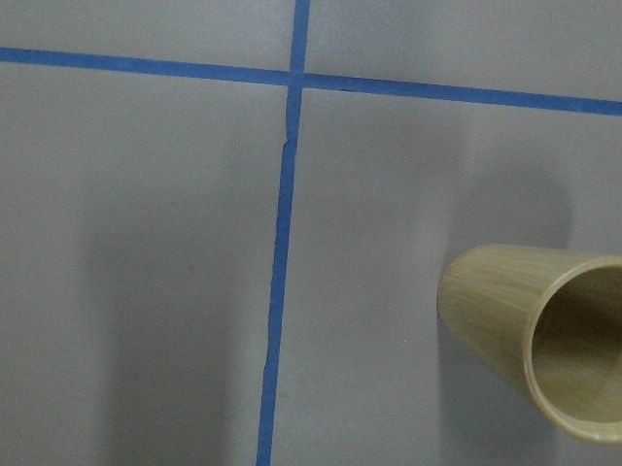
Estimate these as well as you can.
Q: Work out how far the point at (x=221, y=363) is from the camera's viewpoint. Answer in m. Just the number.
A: 0.324
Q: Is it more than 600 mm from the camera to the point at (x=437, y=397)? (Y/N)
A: N
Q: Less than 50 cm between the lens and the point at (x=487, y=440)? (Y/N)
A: Y
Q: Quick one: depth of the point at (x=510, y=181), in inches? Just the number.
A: 12.8
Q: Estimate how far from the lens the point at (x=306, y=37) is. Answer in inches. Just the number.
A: 12.5
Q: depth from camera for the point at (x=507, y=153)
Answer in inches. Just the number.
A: 12.7
